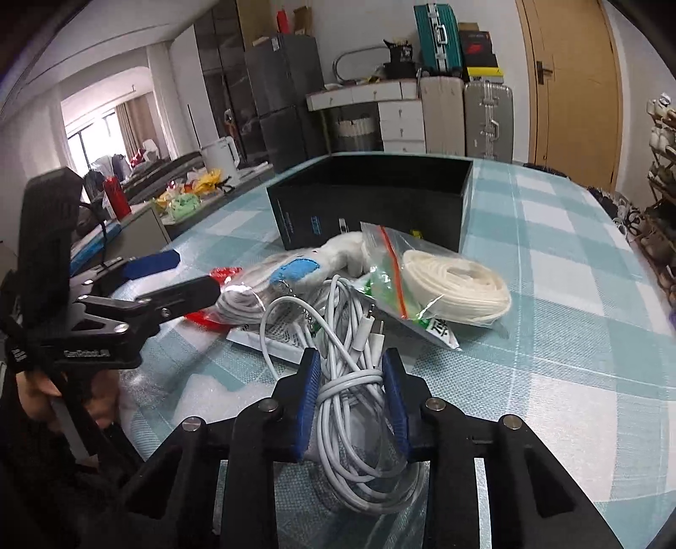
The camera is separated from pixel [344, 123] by 69 in.
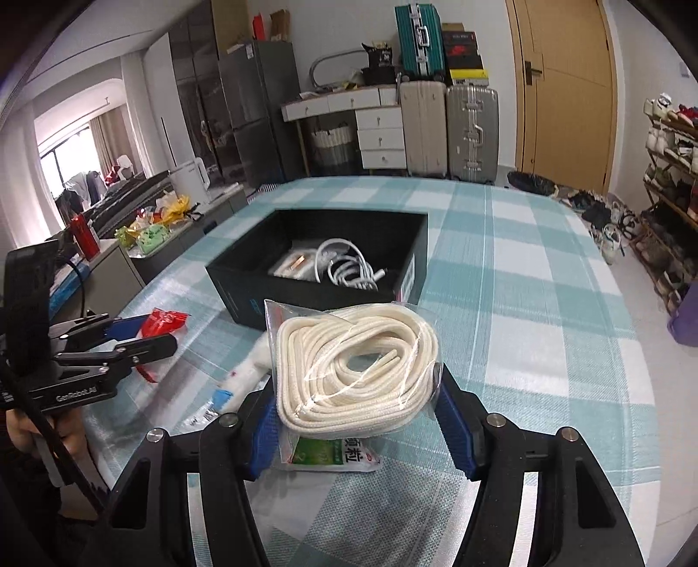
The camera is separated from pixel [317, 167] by 81 in.
